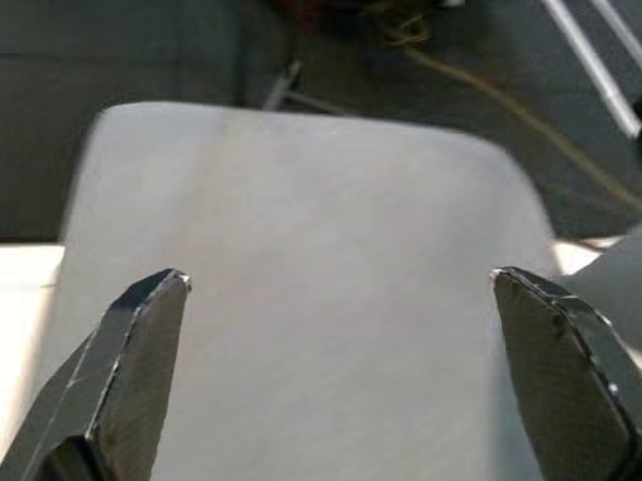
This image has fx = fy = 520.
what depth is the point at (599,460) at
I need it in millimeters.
74 millimeters from the camera.
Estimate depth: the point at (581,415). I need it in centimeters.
The camera is 7.8 centimeters from the point at (581,415).
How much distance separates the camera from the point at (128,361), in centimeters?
About 7.8 centimeters.
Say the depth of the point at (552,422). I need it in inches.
Approximately 3.4 inches.
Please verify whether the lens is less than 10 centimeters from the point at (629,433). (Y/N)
Y.
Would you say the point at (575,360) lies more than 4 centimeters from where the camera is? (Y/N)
Y.
